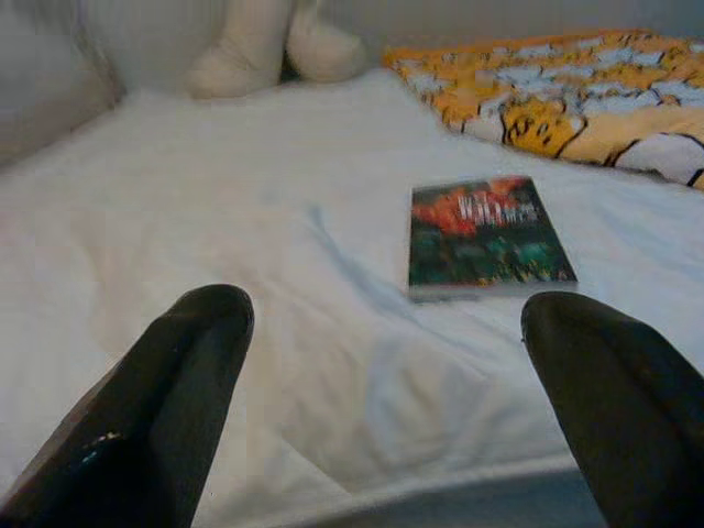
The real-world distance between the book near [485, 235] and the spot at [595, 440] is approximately 0.375 metres.
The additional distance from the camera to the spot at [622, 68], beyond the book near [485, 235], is 0.520 metres.
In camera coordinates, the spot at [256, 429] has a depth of 0.297 metres.
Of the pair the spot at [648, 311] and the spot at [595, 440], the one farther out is the spot at [648, 311].
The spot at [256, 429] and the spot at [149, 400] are 0.258 metres apart.
